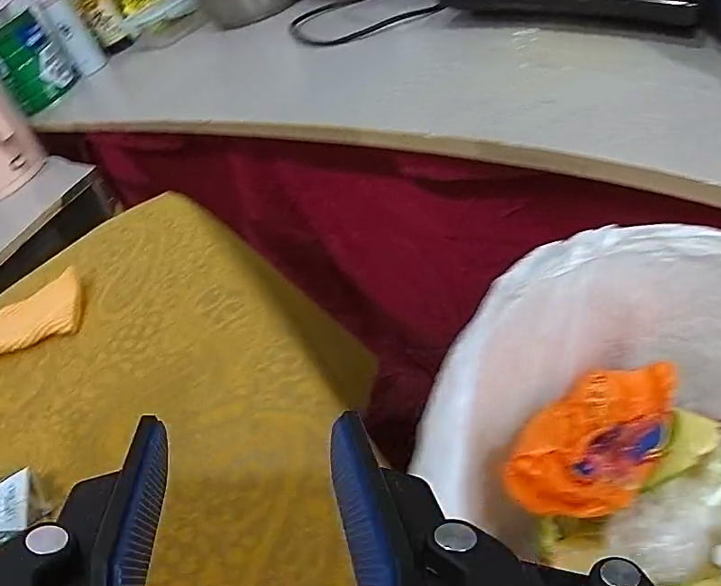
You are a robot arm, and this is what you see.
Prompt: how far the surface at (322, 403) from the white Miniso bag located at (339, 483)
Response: This photo doesn't show any white Miniso bag.

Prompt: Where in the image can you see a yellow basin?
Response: I don't see the yellow basin anywhere in the frame.

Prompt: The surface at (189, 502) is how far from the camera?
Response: Around 11.0 inches.

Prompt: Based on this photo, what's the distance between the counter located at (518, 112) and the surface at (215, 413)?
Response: Just about 12.0 inches.

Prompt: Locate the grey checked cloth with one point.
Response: I'd need a view that shows the grey checked cloth, and this one doesn't.

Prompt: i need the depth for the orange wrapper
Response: Looks like 11.6 inches.

